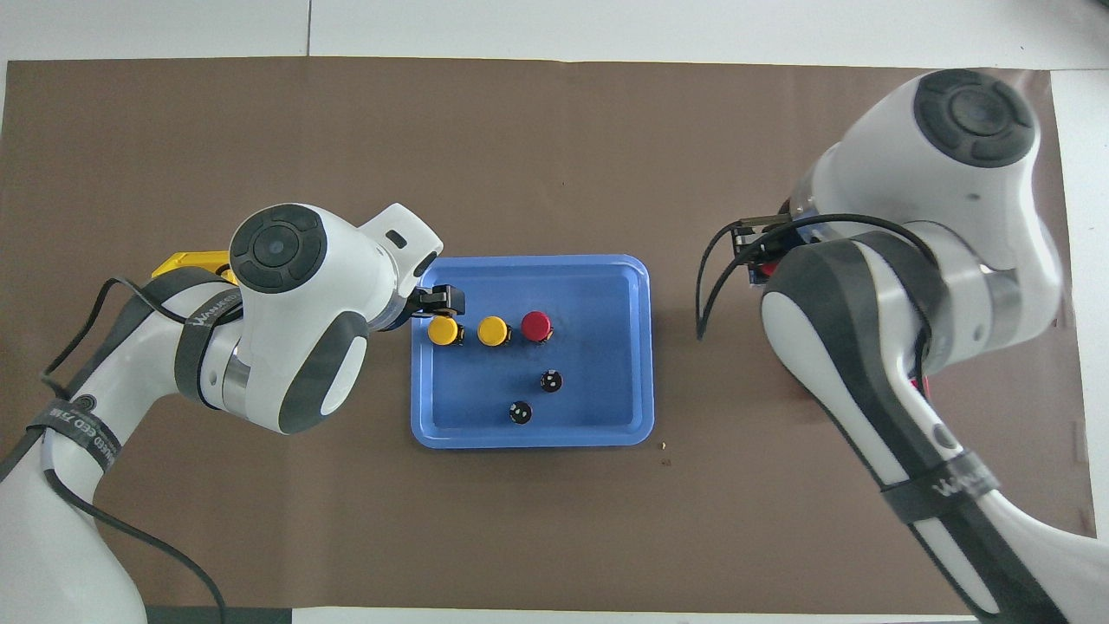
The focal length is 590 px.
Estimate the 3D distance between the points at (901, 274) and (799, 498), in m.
0.574
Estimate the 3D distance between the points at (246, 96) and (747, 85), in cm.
75.0
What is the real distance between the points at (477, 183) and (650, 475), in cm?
49.1
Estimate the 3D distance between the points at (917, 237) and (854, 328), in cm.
7.4
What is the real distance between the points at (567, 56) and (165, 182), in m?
0.629
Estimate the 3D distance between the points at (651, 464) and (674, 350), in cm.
16.4
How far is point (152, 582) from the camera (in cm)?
80.9
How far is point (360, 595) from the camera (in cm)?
81.5
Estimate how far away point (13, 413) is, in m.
0.842
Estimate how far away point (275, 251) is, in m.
0.422
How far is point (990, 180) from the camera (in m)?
0.337
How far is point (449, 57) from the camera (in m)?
0.899
